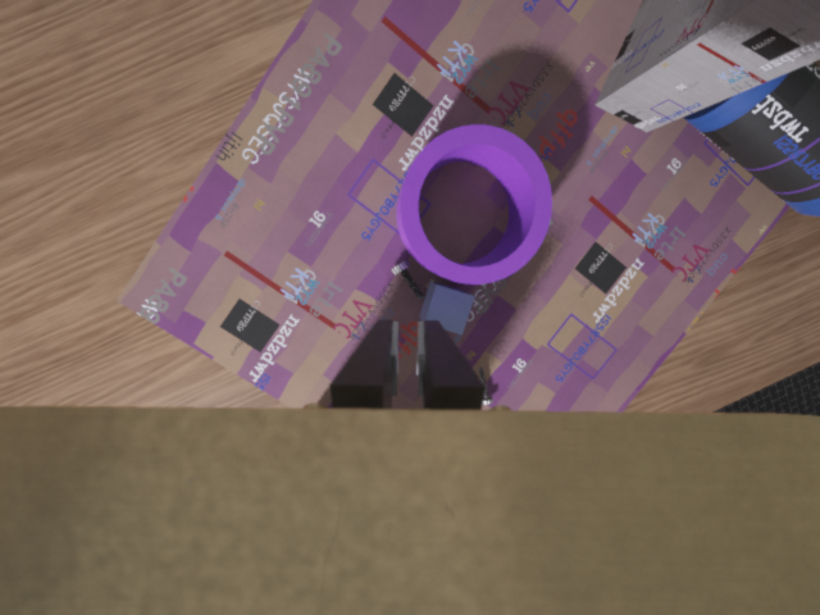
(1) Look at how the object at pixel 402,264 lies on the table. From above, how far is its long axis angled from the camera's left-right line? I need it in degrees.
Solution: 56
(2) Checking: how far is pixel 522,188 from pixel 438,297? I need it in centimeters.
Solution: 9.3
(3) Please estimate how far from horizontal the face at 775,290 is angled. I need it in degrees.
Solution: 0
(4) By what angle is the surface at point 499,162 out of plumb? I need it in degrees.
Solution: 0
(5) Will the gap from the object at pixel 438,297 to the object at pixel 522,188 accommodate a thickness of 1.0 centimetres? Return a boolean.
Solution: False
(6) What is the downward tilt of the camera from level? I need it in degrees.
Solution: 79
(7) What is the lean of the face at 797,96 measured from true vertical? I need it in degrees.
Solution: 75
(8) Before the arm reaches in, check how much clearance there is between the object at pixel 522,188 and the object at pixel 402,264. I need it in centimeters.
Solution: 0.5
